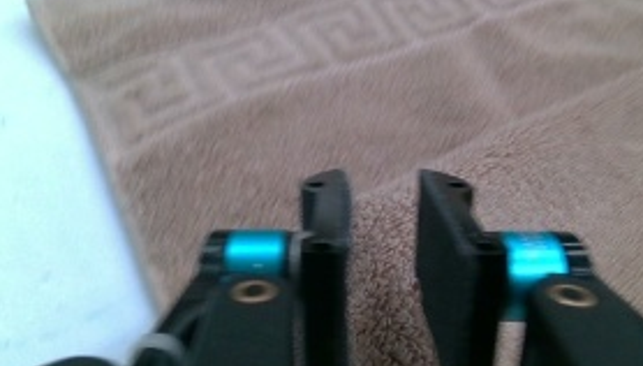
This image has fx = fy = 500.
1. So how far away from us is the surface at (361,100) in this picture? Round it. Tell me briefly.
Estimated at 21 cm.
2. Give the 3D distance separating the surface at (512,26) and the brown towel at (489,61). Round it. Answer in a sentence.
It comes to 3 cm.
3. how much behind the surface at (389,360) is the surface at (378,223)
Round it. Tell me briefly.
by 4 cm
4. Give me the direct distance from the surface at (361,100) to the surface at (95,262). Round it. Tell me briefly.
About 12 cm, straight-line.
